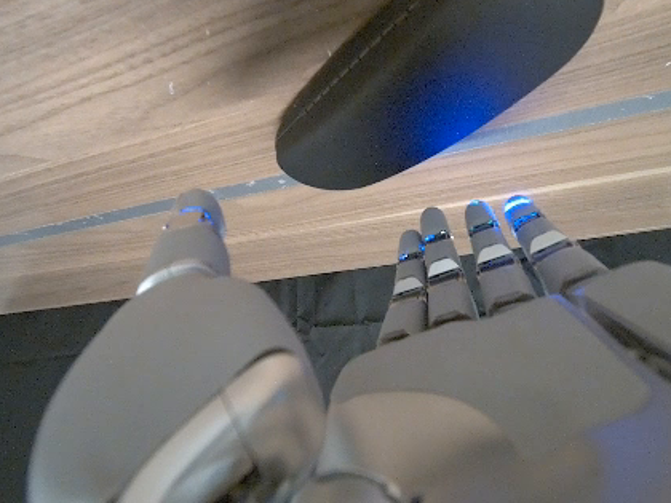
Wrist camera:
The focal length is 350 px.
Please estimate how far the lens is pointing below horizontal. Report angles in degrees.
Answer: 17
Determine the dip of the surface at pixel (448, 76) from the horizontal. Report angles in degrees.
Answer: 4
